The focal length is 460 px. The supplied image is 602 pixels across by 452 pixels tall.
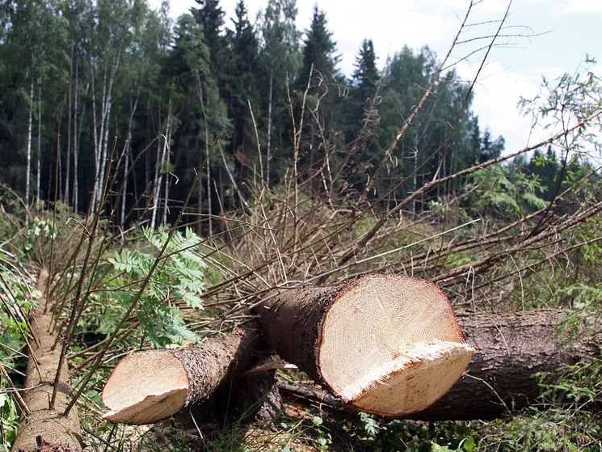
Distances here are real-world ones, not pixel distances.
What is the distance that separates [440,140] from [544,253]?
26.9 meters

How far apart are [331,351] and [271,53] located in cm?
2360

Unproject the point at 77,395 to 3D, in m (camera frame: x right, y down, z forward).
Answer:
(-0.76, 0.58, 1.57)

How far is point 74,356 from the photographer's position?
2.41 metres

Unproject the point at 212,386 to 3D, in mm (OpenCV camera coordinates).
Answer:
(-402, 728, 2088)

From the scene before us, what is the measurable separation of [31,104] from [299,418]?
60.4 ft

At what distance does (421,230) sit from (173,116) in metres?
18.3

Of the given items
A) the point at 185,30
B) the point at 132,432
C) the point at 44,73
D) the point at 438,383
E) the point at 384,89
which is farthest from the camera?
the point at 384,89

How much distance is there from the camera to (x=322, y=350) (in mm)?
1682

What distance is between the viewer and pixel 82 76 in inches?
806

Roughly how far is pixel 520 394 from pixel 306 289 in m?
1.18

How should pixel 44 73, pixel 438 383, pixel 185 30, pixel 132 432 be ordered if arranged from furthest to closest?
pixel 185 30 → pixel 44 73 → pixel 132 432 → pixel 438 383

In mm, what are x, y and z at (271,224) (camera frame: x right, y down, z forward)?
(-258, -14, 4097)

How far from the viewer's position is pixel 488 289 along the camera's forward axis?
3.34 m

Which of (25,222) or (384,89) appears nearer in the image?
(25,222)

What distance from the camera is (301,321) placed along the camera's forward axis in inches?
76.7

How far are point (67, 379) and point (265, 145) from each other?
772 inches

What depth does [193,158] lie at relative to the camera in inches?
851

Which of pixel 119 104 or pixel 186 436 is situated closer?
pixel 186 436

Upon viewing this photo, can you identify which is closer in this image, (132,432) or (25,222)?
(132,432)

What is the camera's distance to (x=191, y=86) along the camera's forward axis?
68.0ft

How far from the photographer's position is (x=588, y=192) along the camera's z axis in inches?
128

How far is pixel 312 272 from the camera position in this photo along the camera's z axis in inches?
133
